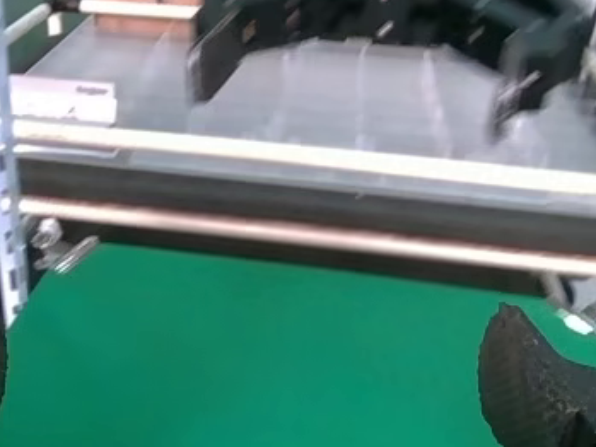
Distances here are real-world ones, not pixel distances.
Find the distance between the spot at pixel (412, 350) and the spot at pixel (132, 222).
About 47.1 cm, straight-line.
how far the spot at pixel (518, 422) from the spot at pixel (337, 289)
roughly 64.6 cm
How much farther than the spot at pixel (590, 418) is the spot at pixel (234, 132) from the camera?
94.2 cm farther.
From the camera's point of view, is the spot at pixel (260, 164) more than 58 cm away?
yes
